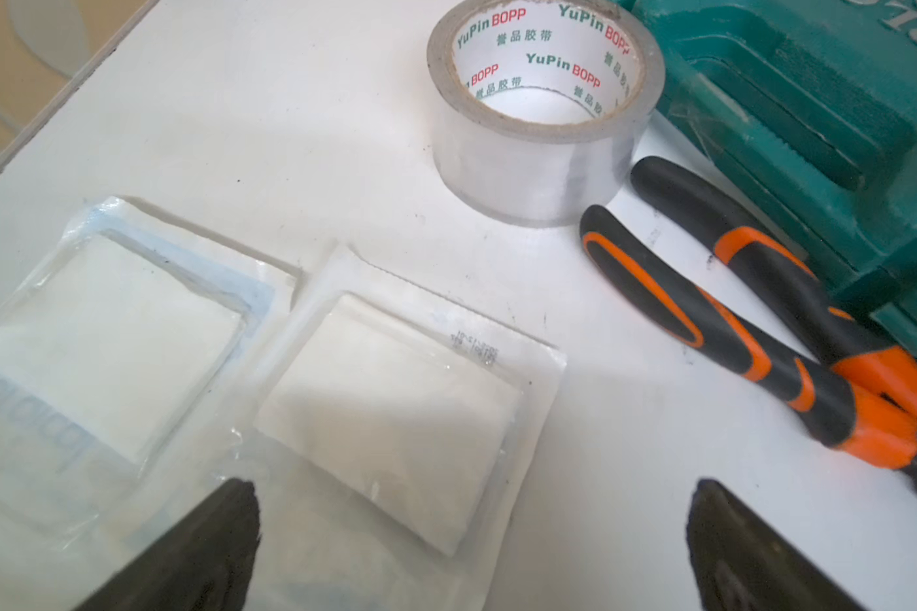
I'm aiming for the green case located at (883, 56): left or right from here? right
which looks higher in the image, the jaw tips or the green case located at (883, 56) the green case located at (883, 56)
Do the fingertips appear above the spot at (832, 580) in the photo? yes
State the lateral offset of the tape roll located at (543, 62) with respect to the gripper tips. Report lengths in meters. right by 0.035m
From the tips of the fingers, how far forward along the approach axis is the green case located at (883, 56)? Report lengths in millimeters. approximately 115mm
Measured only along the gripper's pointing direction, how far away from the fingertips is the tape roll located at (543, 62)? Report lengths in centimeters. approximately 17.5cm
